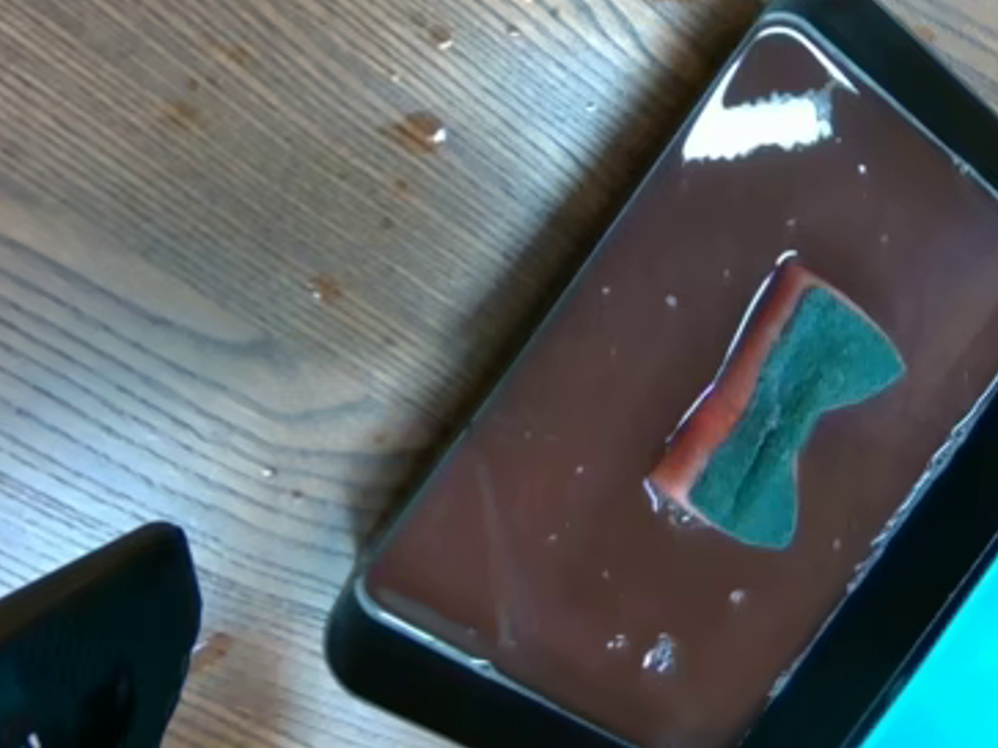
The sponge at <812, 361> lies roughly 22.1 cm from the fingertips.
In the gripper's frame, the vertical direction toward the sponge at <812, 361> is down.
